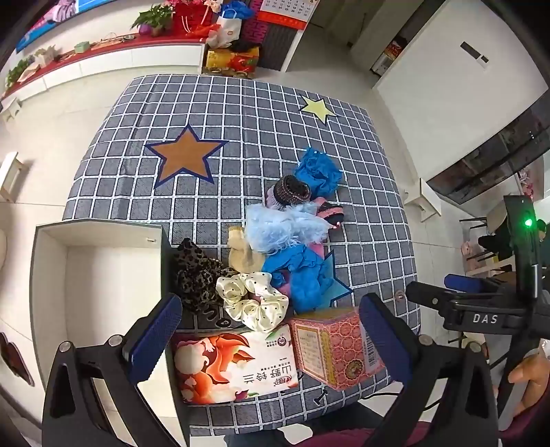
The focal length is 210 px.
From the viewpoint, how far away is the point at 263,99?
1.492ft

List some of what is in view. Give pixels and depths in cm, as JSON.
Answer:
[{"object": "open white box", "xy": [100, 275], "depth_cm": 23.9}, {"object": "tissue pack", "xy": [234, 364], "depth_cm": 21.2}, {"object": "pink carton", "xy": [337, 347], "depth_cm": 17.2}, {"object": "leopard scrunchie", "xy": [198, 275], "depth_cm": 26.2}, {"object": "grey checked cloth", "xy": [241, 103], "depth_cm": 42.8}, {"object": "cream polka-dot scrunchie", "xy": [254, 303], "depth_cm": 26.0}]

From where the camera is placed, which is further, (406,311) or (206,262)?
(406,311)

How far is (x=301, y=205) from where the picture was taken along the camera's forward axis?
0.32m

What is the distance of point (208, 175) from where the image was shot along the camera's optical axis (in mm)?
348

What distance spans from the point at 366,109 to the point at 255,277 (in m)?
2.12

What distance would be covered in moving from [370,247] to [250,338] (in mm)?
303

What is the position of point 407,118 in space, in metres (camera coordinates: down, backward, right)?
(-1.121, -1.502, 1.335)

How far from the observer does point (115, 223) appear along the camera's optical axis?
195 mm

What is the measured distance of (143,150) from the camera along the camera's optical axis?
0.32 m

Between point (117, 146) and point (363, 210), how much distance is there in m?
0.53

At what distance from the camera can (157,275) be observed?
0.27 meters

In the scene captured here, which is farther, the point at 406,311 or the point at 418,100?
the point at 418,100

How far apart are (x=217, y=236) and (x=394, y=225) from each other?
15.52 inches

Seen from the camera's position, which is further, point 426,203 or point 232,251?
point 426,203

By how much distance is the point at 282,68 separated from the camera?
4.626ft

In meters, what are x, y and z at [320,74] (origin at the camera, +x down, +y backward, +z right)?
(-1.613, -1.640, 0.514)

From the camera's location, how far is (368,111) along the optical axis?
165.7cm
